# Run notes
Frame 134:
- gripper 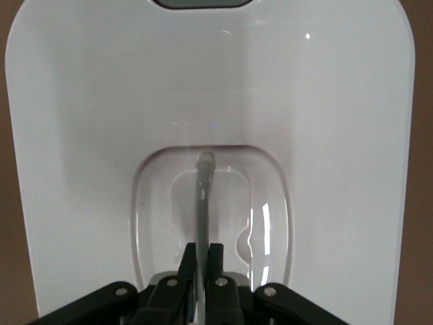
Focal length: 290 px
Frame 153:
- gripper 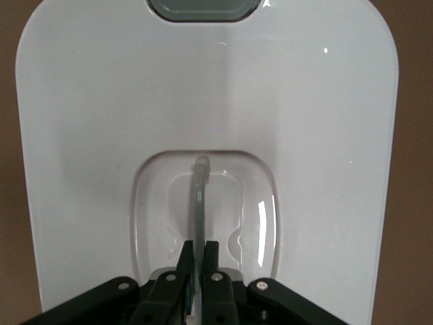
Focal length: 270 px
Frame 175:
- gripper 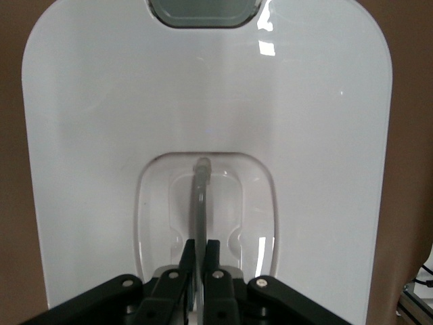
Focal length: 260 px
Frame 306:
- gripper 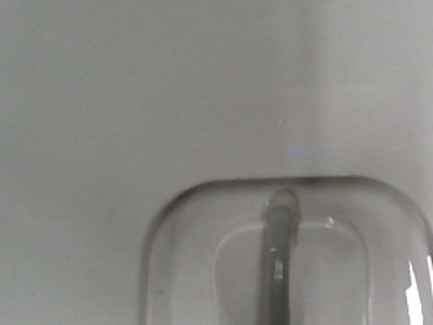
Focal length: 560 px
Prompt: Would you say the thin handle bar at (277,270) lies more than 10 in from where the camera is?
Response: no

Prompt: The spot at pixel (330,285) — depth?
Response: 6.7 in

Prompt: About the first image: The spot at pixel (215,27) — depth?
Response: 6.5 in

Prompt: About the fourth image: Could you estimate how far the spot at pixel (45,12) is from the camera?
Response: 6.9 in

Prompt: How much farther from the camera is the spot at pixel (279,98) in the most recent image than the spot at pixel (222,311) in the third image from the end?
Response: 3.0 in

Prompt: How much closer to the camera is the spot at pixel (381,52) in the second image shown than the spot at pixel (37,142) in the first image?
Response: 1.3 in

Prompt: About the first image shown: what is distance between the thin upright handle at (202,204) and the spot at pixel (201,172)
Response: 0.8 in

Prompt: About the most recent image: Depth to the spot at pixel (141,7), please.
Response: 6.7 in

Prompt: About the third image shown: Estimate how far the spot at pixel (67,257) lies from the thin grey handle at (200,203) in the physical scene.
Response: 4.1 in

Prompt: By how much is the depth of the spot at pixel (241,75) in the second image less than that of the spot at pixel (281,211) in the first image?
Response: 1.0 in

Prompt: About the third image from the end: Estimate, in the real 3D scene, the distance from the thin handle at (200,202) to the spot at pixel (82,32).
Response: 4.8 in

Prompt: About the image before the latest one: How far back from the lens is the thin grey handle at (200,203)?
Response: 6.4 in

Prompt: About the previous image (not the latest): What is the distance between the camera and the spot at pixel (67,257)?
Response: 7.2 in

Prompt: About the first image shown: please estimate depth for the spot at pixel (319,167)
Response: 7.0 in

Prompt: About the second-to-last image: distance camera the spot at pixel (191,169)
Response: 6.9 in

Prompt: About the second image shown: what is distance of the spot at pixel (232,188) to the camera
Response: 6.9 in

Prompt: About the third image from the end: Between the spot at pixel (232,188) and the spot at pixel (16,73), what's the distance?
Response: 5.9 in

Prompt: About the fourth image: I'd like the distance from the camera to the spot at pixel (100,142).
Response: 7.0 in

